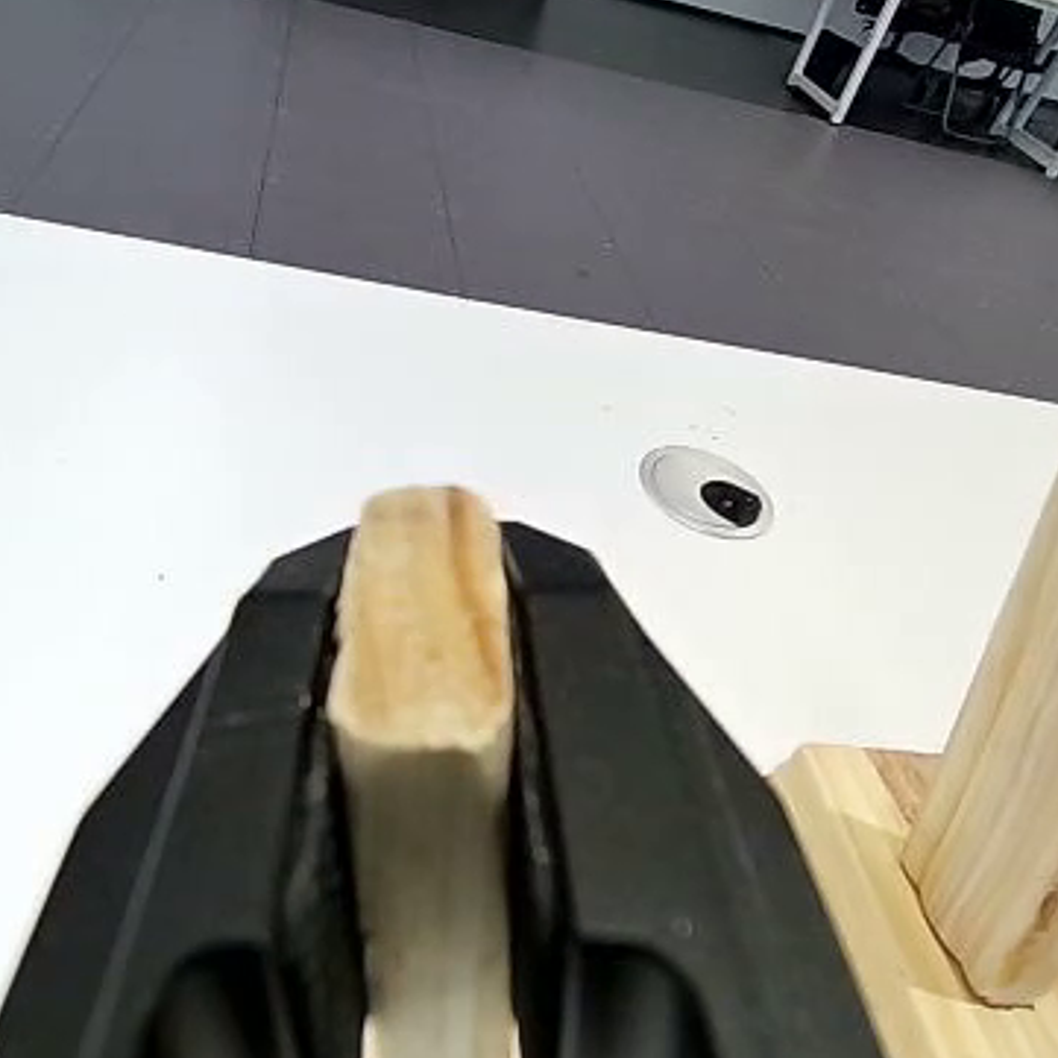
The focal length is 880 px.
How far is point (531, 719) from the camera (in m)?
0.066
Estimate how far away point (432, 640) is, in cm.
7.1
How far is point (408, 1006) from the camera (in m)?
0.074
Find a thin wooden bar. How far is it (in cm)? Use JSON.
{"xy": [432, 672], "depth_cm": 6.8}
